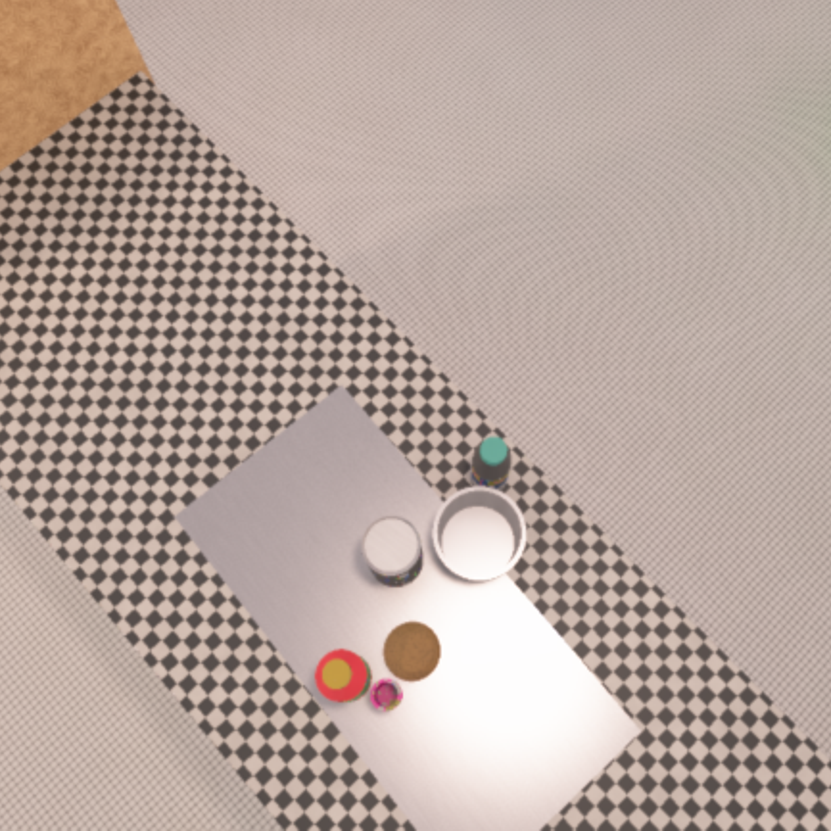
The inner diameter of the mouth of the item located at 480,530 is 0.10 m.
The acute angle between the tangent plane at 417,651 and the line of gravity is 90°.
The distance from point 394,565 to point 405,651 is 0.15 m.
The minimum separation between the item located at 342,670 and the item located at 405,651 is 0.02 m.
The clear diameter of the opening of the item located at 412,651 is 0.07 m.
